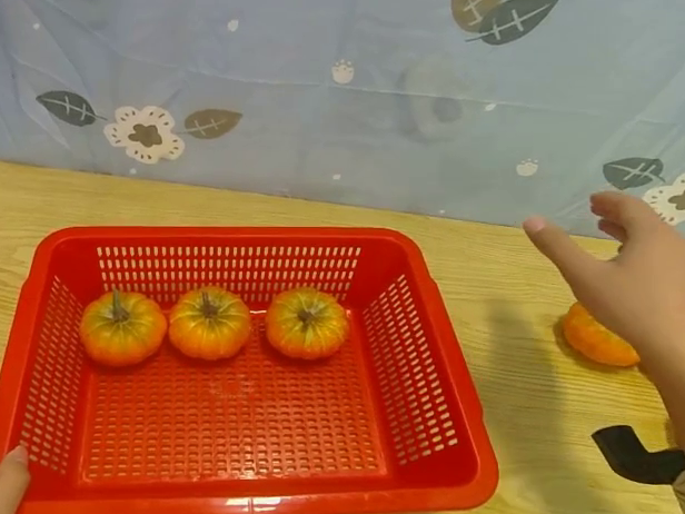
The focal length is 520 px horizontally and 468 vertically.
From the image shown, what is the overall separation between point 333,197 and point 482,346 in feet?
0.84

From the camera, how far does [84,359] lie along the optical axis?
1.442ft

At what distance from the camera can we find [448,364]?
0.43 m

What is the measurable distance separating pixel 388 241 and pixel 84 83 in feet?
1.20

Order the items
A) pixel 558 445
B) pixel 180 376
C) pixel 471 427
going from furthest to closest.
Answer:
pixel 558 445 > pixel 180 376 > pixel 471 427

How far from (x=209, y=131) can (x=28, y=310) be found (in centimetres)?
30.5

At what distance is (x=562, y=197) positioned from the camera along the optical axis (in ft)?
2.20

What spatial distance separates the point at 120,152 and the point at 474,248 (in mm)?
444

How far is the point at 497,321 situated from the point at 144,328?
37.6cm

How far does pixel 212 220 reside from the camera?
0.62m

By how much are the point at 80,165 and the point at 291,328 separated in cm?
36.8

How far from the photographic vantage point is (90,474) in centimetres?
39.2

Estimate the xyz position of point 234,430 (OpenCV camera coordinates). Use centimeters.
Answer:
(-9.5, 17.1, 44.9)

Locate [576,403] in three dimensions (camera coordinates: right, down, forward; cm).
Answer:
(22.1, 15.8, 56.2)

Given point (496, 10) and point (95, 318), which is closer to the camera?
point (95, 318)

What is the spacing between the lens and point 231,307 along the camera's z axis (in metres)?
0.48

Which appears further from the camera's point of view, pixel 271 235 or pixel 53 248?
pixel 271 235

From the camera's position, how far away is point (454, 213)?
27.22 inches

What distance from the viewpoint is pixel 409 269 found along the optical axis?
19.13 inches

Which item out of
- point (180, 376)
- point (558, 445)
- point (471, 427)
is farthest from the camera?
point (558, 445)

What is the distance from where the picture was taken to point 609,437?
1.377ft

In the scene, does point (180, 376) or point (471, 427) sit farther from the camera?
point (180, 376)

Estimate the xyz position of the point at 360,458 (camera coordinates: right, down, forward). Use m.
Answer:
(0.015, 0.196, 0.466)
